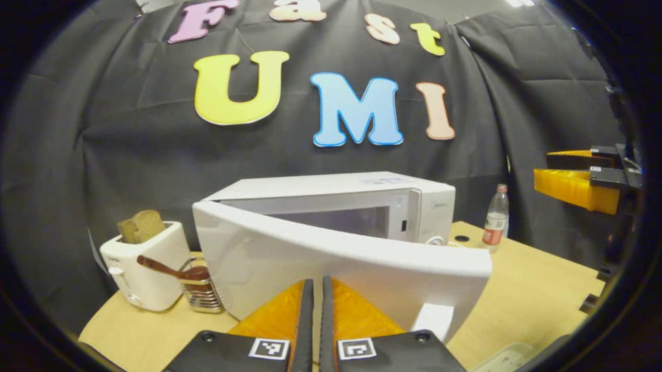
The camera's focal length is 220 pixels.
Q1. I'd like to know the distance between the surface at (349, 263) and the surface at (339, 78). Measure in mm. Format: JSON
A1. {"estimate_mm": 802}

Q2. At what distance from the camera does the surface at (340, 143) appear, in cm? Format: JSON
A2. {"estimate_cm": 75.7}

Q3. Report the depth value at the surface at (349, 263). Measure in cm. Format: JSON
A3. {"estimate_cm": 13.7}

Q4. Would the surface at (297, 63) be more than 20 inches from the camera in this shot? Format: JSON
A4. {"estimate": true}

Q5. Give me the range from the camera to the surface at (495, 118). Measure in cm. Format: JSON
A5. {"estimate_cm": 93.3}

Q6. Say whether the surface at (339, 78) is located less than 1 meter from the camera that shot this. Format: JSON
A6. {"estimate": true}

